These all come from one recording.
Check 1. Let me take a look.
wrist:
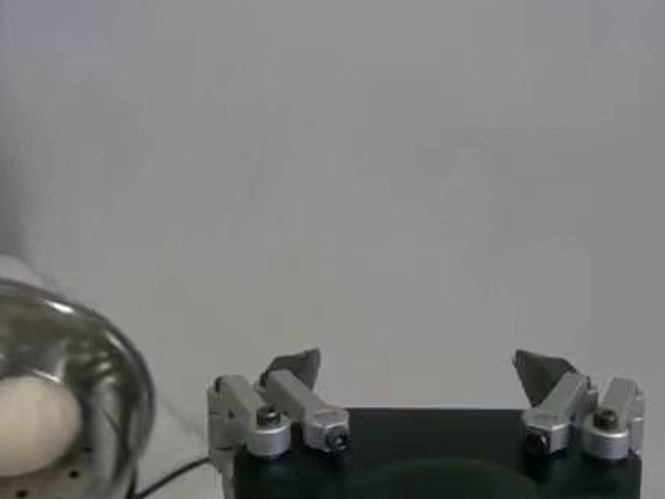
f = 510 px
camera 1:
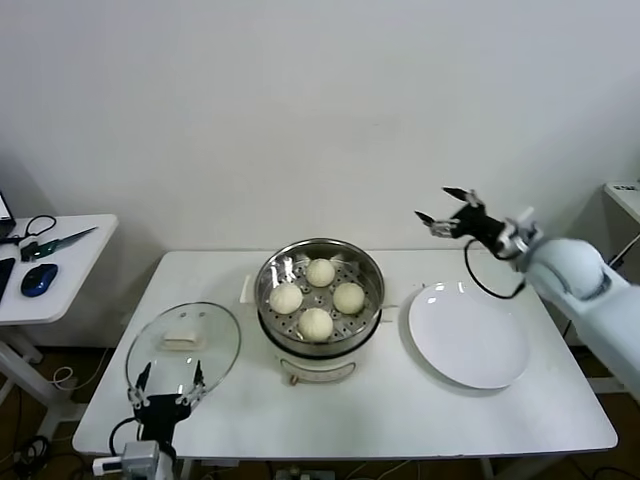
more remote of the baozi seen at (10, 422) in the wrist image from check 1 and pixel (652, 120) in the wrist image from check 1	The baozi seen at (10, 422) in the wrist image from check 1
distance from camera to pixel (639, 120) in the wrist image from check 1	33 cm
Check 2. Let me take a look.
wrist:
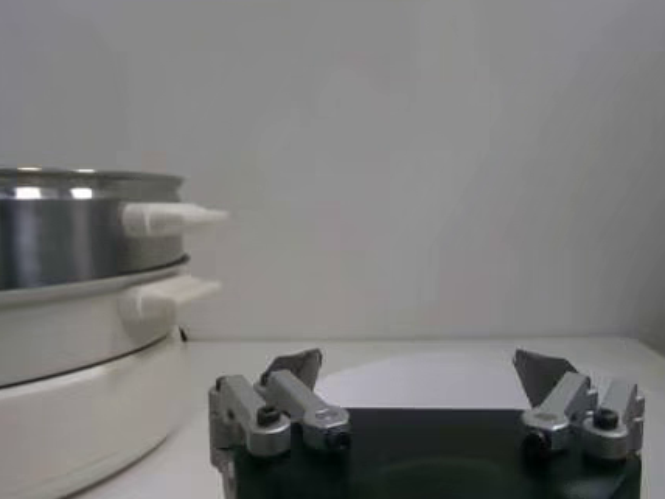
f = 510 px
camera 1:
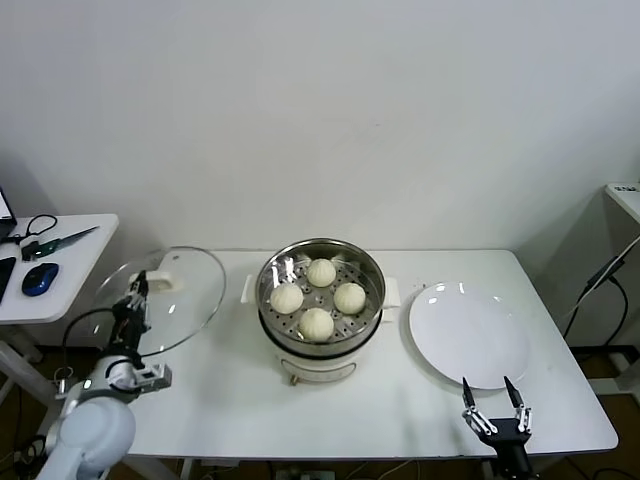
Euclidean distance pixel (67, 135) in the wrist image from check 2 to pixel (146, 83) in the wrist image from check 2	14 cm
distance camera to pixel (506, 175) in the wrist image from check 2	69 cm
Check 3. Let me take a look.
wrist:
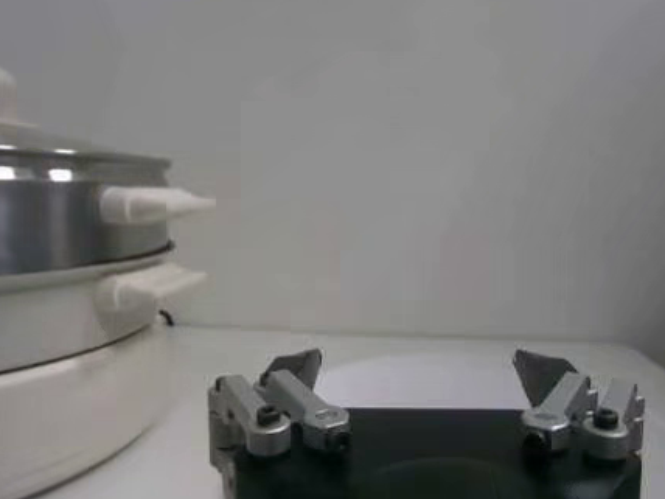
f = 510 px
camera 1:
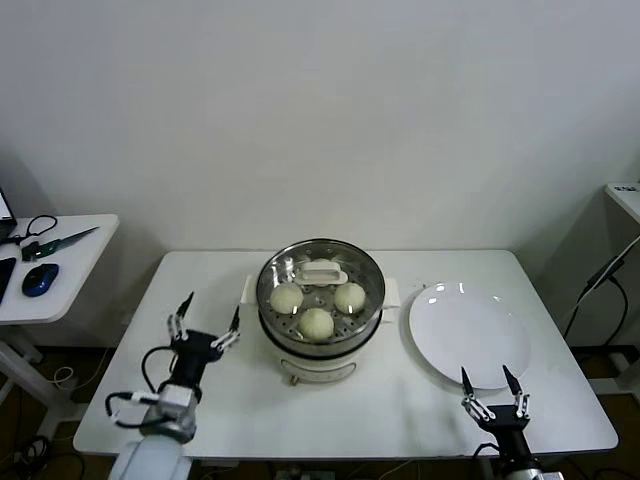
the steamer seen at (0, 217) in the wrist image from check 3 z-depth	31 cm
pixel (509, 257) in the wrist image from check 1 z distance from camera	40 cm
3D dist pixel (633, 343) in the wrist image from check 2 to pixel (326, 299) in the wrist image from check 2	43 cm
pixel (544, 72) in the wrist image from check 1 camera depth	36 cm
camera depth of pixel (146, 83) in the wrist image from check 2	73 cm
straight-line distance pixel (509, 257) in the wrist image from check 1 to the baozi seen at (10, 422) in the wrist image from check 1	38 cm
